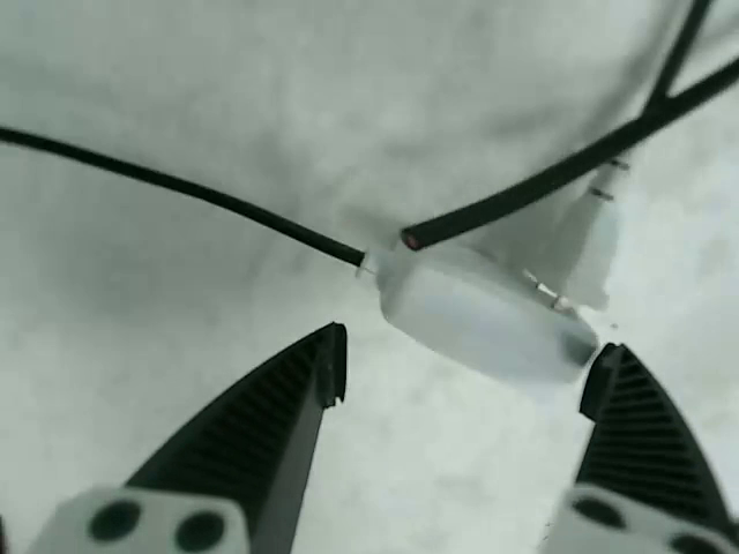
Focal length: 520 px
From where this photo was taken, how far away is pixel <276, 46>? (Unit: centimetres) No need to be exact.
Roughly 13 cm from the viewpoint.

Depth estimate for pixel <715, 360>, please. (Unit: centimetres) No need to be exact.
17 cm from the camera.

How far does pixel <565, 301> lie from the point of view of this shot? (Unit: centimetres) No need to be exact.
It's roughly 14 cm from the lens.

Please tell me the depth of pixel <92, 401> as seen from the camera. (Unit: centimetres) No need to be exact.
Roughly 18 cm from the viewpoint.

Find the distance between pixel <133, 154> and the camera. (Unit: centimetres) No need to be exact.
Its depth is about 14 cm.

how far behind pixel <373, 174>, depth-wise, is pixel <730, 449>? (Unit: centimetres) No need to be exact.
4 cm more distance.

